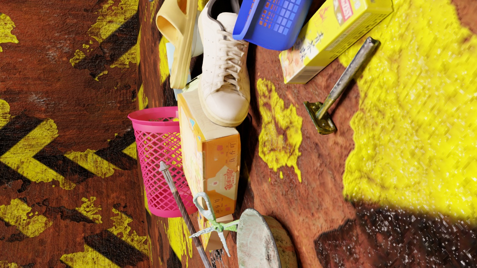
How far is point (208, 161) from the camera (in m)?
0.583
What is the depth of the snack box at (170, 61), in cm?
88.3
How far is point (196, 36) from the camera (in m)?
0.748
